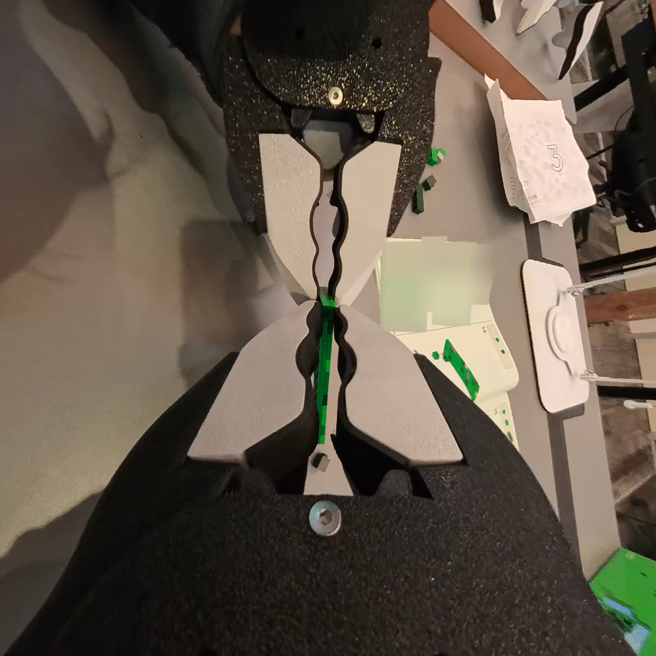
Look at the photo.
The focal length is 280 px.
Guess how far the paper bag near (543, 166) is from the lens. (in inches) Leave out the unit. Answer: 14.9
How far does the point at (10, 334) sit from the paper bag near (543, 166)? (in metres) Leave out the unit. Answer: 0.563
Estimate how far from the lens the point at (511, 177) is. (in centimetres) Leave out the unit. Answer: 36.5
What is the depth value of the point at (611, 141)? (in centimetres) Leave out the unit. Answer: 292.5
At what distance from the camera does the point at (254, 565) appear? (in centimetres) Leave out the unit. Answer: 4.4
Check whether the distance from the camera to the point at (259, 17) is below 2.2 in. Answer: No
